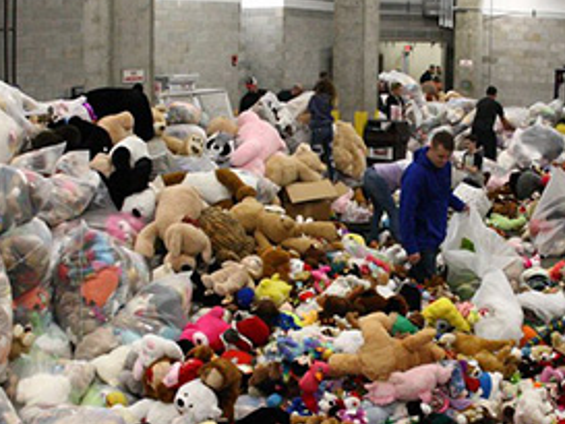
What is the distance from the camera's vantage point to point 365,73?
19.9 meters

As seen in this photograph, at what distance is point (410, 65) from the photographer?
2771 cm

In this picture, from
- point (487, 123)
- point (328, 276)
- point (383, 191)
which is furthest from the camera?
point (487, 123)

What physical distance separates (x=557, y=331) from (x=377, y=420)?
2231 millimetres

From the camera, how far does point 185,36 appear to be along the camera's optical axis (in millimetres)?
19826

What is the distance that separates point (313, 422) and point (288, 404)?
38cm

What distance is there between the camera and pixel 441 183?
8078mm

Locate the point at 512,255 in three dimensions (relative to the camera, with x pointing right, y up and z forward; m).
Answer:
(1.96, -0.37, 8.95)

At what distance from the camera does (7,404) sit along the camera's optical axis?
216 inches

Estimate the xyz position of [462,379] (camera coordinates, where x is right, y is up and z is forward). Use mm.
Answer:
(1059, -987, 6186)

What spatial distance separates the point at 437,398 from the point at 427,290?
2.24 metres

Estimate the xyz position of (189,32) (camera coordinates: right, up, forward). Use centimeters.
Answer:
(-168, 330, 1992)

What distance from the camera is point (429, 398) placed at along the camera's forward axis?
19.4 feet

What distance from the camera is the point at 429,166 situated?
7911mm

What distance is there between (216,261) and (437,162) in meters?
1.78

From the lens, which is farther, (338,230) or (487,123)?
(487,123)

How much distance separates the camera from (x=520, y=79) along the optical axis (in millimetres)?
25426

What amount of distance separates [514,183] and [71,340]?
25.6 feet

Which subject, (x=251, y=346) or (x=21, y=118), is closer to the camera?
(x=251, y=346)

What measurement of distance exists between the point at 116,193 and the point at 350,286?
185 cm

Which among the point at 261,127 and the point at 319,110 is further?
the point at 319,110

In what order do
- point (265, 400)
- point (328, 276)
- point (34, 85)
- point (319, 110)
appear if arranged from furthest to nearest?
1. point (34, 85)
2. point (319, 110)
3. point (328, 276)
4. point (265, 400)

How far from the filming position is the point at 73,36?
17851 mm
